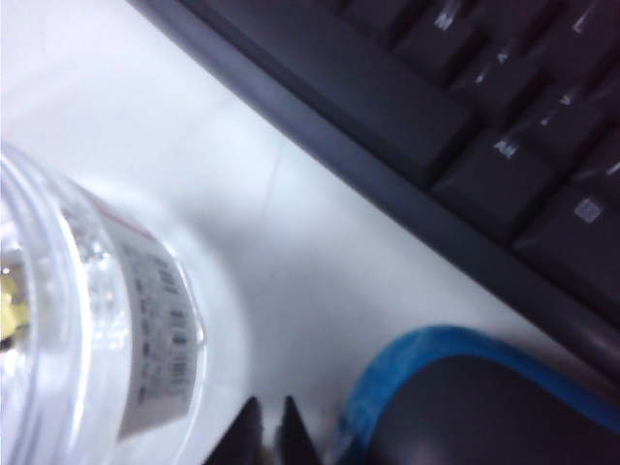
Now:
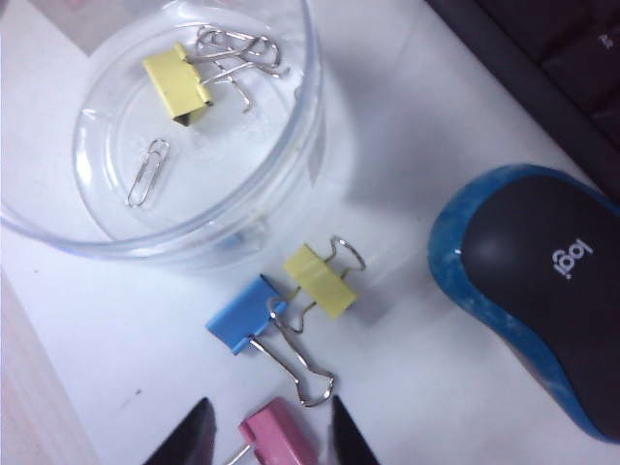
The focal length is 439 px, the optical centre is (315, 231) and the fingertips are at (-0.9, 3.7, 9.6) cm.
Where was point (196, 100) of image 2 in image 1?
out of view
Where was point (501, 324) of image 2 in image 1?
out of view
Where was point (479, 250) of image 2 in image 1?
out of view
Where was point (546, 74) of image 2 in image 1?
[438, 199]
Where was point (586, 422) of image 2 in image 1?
out of view
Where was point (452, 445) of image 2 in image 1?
out of view
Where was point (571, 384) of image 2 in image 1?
out of view
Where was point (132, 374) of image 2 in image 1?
out of view
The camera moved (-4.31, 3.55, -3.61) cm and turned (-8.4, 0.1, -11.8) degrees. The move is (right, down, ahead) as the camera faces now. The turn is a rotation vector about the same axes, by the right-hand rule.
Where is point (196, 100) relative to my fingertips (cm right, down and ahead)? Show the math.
Match in image 1: out of view, so can't triangulate
Depth ≈ 15.8 cm
Right of the camera = (x − centre x) × depth ÷ focal length = (196 − 315) × 15.8 ÷ 439 = -4.3 cm
Down from the camera = (y − centre y) × depth ÷ focal length = (100 − 231) × 15.8 ÷ 439 = -4.7 cm
From the fingertips = (right, down, depth) − fingertips = (-4.3, -4.7, 15.8) − (-0.9, 3.7, 9.6) = (-3.4, -8.4, 6.2) cm
Between the fingers? no
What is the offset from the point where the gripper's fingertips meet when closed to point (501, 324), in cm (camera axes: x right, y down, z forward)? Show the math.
Match in image 1: out of view, so can't triangulate
Depth ≈ 12.9 cm
Right of the camera = (x − centre x) × depth ÷ focal length = (501 − 315) × 12.9 ÷ 439 = 5.5 cm
Down from the camera = (y − centre y) × depth ÷ focal length = (324 − 231) × 12.9 ÷ 439 = 2.7 cm
From the fingertips = (right, down, depth) − fingertips = (5.5, 2.7, 12.9) − (-0.9, 3.7, 9.6) = (6.4, -1.0, 3.3) cm
Between the fingers? no
